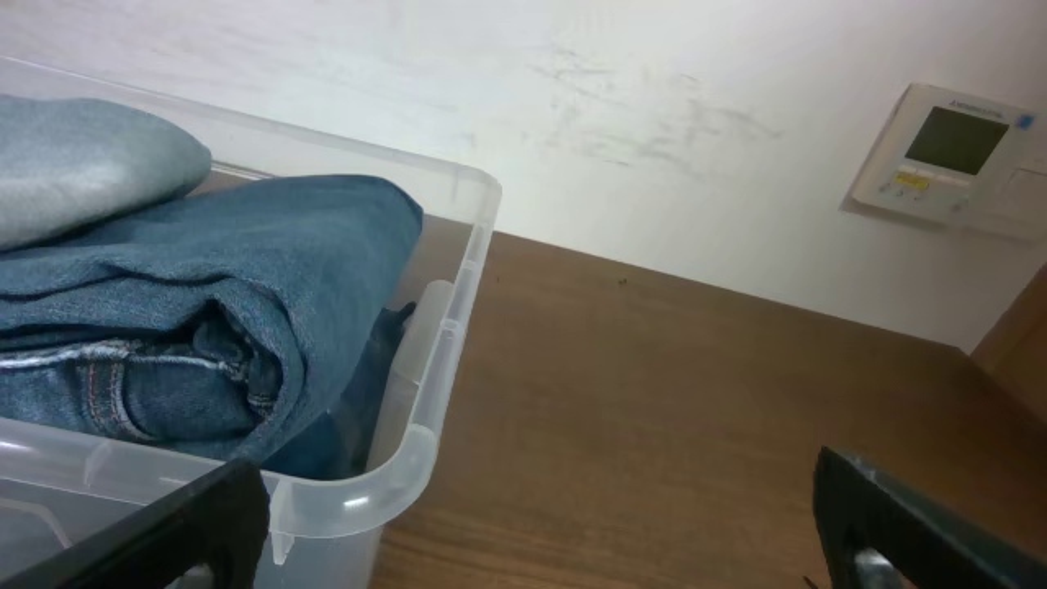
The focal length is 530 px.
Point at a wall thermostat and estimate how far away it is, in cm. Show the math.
Position in the image: (948, 156)
Endpoints: (879, 137), (1009, 174)
Apparent span = √((1009 − 879)² + (174 − 137)²) = 135 px
Physical span ≈ 14.4 cm
Distance = focal length × physical span ÷ apparent span = 530 × 14.4 ÷ 135 = 56.5 cm
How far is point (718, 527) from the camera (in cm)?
32.2
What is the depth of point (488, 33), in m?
0.55
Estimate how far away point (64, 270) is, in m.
0.17
